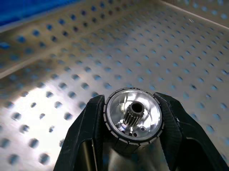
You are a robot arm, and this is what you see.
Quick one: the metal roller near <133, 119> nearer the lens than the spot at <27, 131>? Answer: yes
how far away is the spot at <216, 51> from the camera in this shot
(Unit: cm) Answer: 17.1 cm
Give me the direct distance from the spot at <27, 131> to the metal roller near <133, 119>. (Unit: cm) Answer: 8.1 cm
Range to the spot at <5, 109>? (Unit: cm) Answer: 11.3 cm
